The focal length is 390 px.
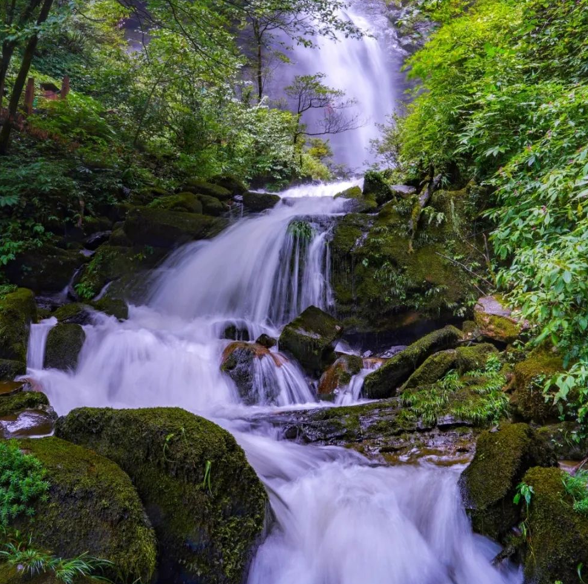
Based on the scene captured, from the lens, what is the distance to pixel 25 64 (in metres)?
7.73

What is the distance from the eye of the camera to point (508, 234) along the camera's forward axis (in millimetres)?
4416

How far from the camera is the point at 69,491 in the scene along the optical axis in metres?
2.36

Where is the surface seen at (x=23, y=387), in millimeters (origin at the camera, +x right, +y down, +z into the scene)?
(-3126, 1109, 4467)

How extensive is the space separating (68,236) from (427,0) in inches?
341

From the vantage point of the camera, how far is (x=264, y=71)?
18.7m

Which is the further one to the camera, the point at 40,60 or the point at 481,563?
the point at 40,60

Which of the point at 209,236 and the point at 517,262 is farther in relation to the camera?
the point at 209,236

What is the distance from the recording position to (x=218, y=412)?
5.28m

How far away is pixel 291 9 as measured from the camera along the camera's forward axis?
8533 millimetres

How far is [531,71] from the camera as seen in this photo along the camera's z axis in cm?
686

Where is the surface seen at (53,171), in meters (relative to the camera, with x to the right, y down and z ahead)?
(-5.04, -2.52, 8.25)

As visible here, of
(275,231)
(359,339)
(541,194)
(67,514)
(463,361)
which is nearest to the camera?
(67,514)

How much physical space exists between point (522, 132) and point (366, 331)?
13.1ft

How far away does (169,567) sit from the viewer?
2.46m

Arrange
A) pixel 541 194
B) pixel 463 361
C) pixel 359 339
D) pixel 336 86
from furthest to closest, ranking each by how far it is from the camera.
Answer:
1. pixel 336 86
2. pixel 359 339
3. pixel 463 361
4. pixel 541 194

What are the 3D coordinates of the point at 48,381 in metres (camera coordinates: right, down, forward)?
(-3.24, 1.18, 5.12)

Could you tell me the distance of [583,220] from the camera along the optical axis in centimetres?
310

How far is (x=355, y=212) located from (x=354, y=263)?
316 cm

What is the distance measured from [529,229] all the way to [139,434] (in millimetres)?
4259

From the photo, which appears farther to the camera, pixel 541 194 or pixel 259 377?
pixel 259 377

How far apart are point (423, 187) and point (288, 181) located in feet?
29.3

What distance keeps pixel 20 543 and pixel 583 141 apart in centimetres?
572
